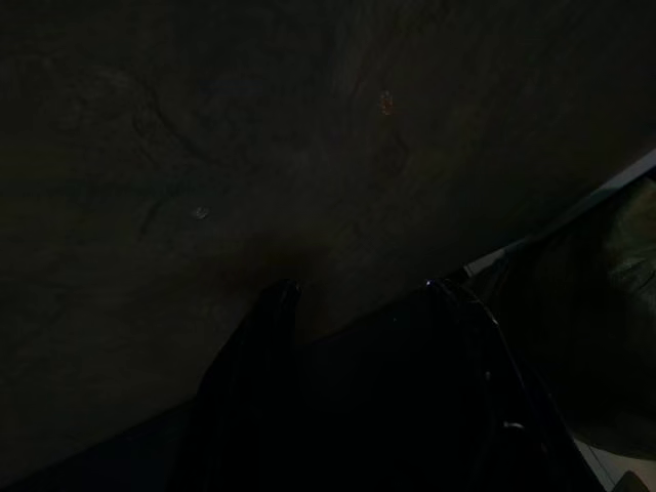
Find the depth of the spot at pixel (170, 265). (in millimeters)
It's roughly 222 mm from the lens.
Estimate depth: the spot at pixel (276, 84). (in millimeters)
The spot at pixel (276, 84) sits about 147 mm away.
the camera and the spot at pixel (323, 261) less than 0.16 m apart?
no
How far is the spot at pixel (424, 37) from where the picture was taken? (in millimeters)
Roughly 165 mm from the viewpoint.
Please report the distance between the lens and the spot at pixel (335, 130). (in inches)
The depth is 7.5 in.
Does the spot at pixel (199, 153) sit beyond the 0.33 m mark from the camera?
no
